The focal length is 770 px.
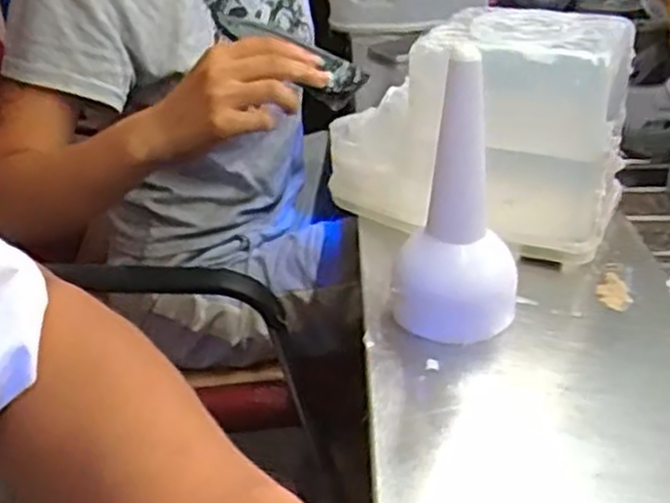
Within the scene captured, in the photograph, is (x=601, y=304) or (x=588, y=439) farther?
(x=601, y=304)

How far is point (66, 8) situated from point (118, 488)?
22.87 inches

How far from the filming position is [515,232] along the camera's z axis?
2.061 feet

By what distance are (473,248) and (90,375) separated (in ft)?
0.899

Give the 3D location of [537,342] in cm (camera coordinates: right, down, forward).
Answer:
(14.0, 6.3, 52.3)

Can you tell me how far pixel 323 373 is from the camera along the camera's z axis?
99.6 cm

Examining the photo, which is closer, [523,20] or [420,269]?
[420,269]

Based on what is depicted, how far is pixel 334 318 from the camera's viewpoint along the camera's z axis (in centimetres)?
91.0

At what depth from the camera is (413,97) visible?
2.051 feet

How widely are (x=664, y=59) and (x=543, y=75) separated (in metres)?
0.451

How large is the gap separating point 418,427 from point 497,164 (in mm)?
247

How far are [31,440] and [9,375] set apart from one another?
2.9cm

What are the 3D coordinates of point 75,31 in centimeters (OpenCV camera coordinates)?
(-24.3, -20.5, 75.1)

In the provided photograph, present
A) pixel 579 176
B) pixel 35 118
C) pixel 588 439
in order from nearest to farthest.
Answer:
pixel 588 439, pixel 579 176, pixel 35 118

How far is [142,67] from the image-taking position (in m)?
0.789

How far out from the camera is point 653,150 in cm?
84.8

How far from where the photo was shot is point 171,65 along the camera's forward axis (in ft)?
2.659

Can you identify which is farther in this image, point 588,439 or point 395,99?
point 395,99

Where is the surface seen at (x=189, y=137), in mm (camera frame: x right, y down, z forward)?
(-119, -92, 647)

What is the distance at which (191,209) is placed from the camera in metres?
0.953

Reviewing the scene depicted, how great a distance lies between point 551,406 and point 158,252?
24.19 inches

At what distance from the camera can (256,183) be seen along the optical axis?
979 mm

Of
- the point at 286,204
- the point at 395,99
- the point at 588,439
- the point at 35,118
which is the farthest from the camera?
the point at 286,204
